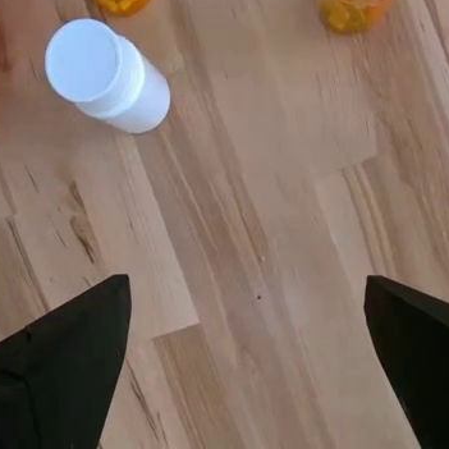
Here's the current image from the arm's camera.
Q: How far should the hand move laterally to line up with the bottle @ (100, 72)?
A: 59mm left.
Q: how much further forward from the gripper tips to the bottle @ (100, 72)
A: 90mm.
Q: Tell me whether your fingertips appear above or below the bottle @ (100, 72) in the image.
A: Below.
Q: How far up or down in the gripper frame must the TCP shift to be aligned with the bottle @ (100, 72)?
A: 53mm up.
